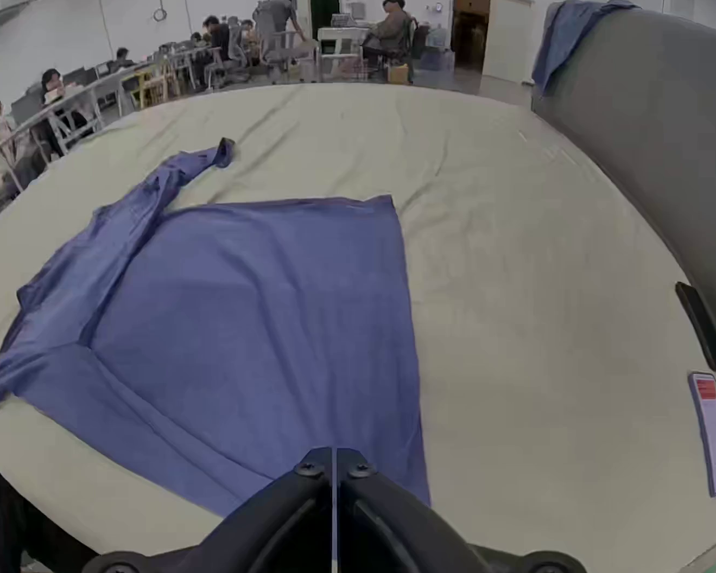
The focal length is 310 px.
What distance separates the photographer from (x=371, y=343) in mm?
265

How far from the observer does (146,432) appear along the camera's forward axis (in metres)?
0.196

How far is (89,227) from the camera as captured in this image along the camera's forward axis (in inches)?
16.00

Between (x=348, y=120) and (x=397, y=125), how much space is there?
0.385 ft

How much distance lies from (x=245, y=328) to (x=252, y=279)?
0.065 metres

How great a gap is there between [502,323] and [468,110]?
0.841 meters

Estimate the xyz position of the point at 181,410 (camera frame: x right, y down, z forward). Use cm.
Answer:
(-14.6, 10.0, 21.2)

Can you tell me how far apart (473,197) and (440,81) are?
4.881 meters

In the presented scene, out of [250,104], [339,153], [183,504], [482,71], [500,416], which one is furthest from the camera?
[482,71]

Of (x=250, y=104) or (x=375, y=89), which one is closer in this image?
(x=250, y=104)

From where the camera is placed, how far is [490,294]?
0.311 meters

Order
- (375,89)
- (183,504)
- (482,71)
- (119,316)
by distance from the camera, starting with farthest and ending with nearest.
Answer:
(482,71) > (375,89) > (119,316) > (183,504)

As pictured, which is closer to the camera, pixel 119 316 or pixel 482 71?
pixel 119 316

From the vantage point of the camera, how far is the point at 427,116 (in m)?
0.752

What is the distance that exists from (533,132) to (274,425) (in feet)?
3.253

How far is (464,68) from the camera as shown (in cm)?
544.3

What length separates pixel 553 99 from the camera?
2.672ft

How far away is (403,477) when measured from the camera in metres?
0.187

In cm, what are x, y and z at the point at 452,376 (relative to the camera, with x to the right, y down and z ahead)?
(8.1, 7.4, 24.4)

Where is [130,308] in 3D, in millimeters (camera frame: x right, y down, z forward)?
(-256, 18, 285)

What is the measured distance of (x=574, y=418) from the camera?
21.2 centimetres

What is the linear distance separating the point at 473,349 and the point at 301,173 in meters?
0.383

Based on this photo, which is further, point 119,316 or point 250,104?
point 250,104
